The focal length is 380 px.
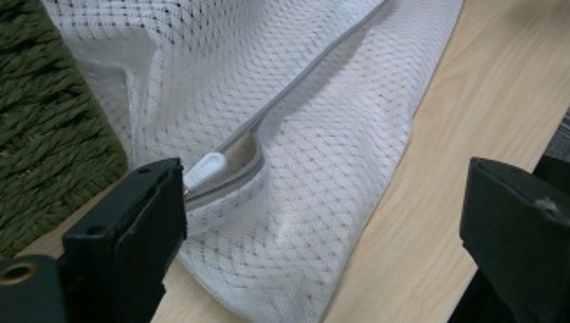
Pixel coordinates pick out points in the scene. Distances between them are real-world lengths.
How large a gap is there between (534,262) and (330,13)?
0.772ft

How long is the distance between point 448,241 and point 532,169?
73 millimetres

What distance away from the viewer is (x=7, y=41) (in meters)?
0.113

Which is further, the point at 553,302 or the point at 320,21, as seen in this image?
the point at 320,21

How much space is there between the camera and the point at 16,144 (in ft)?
0.439

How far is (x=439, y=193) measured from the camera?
0.192 metres

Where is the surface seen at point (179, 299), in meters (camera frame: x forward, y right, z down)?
(0.156, -0.042, 0.056)

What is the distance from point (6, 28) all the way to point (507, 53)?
282 millimetres

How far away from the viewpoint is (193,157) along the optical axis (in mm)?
194

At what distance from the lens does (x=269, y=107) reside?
207mm

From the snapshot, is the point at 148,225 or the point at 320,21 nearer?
the point at 148,225

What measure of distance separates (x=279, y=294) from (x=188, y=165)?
7.7cm

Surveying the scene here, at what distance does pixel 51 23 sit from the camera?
0.120 m

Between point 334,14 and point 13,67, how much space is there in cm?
20.5

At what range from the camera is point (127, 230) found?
0.071m

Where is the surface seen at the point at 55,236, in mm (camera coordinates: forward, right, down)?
(167, -99, 32)

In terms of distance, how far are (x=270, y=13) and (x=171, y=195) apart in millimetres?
202

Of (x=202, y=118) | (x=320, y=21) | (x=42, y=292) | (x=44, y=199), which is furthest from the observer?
(x=320, y=21)

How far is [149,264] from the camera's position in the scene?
7.9 centimetres

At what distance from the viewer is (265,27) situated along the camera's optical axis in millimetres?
252

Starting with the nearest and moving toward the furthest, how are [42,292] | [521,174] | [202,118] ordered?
[42,292] → [521,174] → [202,118]

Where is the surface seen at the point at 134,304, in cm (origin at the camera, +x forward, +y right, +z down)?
(7.2, -2.8, 2.7)
